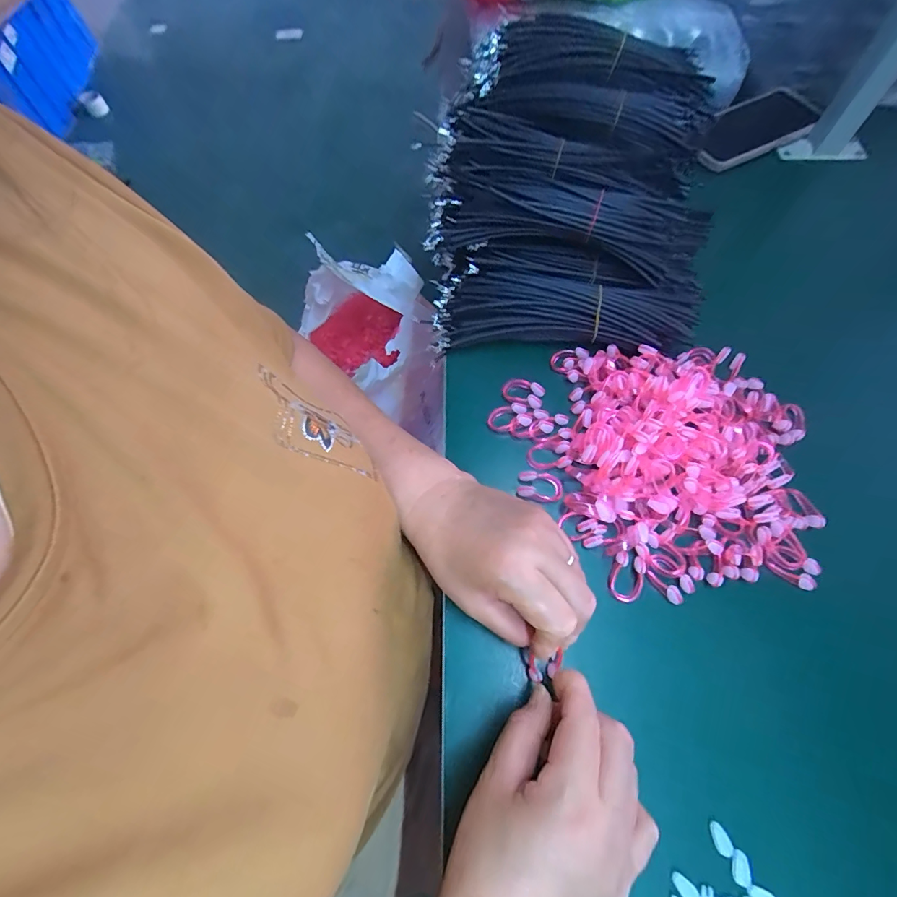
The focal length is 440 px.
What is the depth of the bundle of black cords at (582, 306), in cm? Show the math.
Edge pixels: (437, 309), (697, 313)
Real size: about 23.1 cm
Apparent size = sqrt((697 - 437)^2 + (313 - 309)^2) = 260 px
Distance = focal length * real size / apparent size = 440 * 23.1 / 260 = 39.1 cm
